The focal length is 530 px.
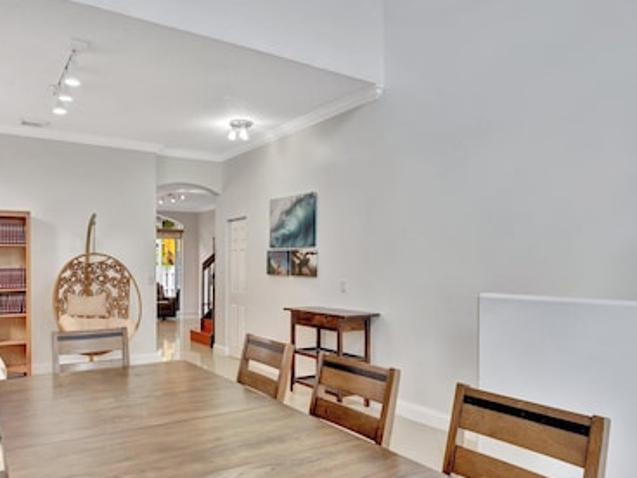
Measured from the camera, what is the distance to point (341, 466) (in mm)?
1374

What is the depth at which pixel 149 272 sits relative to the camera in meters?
6.37

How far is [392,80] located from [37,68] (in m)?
2.82

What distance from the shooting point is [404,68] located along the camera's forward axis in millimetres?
4550

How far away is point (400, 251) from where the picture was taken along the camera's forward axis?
4533 millimetres

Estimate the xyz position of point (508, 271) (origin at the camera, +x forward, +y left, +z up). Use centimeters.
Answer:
(375, -127, -23)

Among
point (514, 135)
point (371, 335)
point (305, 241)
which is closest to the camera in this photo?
point (514, 135)

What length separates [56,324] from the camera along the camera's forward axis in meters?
5.56

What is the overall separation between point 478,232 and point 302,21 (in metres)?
2.04

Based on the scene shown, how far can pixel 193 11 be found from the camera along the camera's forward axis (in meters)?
3.54

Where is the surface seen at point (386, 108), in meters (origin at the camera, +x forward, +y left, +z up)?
(4.70, -0.56, 1.09)

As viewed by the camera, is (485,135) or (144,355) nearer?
(485,135)

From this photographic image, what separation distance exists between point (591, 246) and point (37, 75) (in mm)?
4130

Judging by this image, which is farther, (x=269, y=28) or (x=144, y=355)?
(x=144, y=355)

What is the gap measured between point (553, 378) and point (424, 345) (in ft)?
5.90

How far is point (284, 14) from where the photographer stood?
4046 millimetres

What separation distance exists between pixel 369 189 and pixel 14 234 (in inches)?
147

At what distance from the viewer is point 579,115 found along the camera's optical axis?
3450 millimetres

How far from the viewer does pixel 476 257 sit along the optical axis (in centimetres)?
395

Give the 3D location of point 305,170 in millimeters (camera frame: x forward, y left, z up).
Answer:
(5657, 159, 701)

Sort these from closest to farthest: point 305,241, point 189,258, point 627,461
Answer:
point 627,461 → point 305,241 → point 189,258

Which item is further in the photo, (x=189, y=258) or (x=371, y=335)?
(x=189, y=258)

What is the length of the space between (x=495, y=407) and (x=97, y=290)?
519cm
